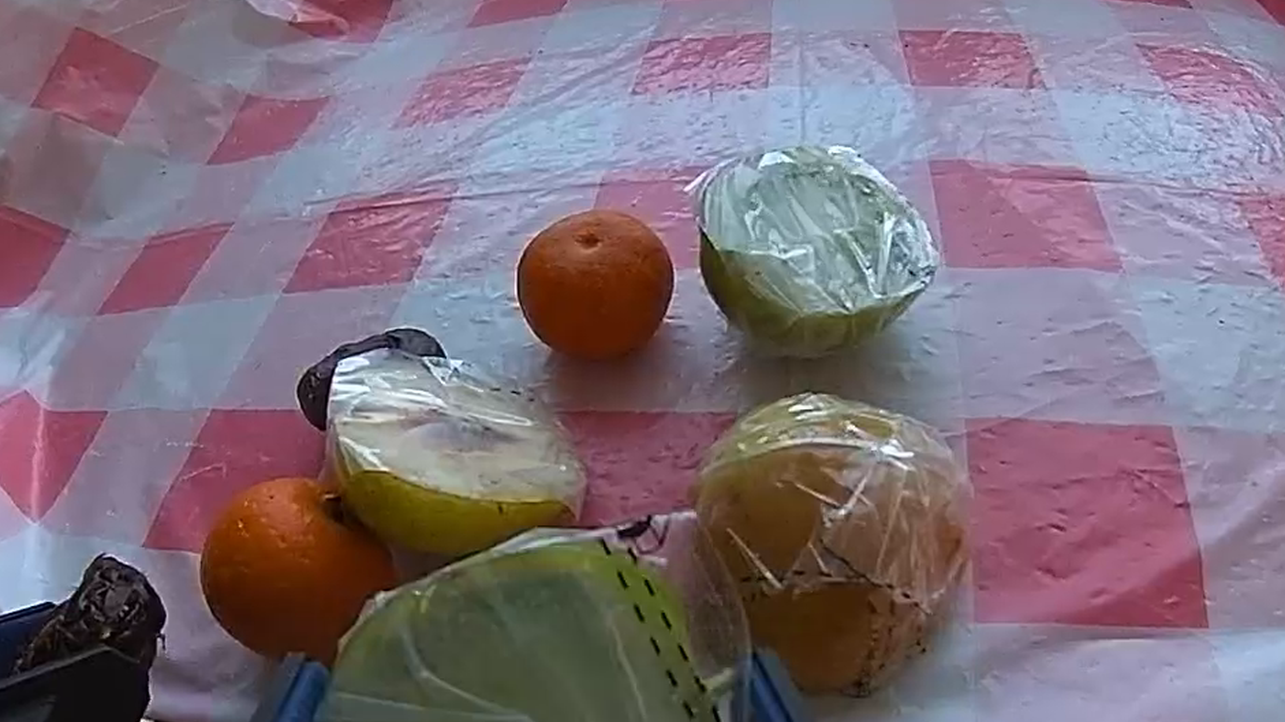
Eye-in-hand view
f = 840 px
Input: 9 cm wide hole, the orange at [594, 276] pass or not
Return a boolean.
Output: true
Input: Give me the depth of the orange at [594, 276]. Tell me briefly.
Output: Roughly 20.7 cm from the viewpoint.
